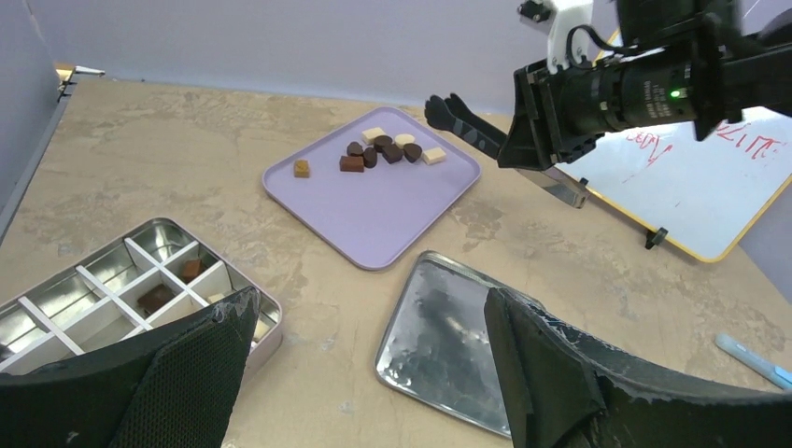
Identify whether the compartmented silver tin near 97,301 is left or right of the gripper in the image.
left

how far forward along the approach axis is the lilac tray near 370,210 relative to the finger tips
0.320 meters

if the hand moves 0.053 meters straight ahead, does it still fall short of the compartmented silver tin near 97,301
yep

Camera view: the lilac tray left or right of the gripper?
left

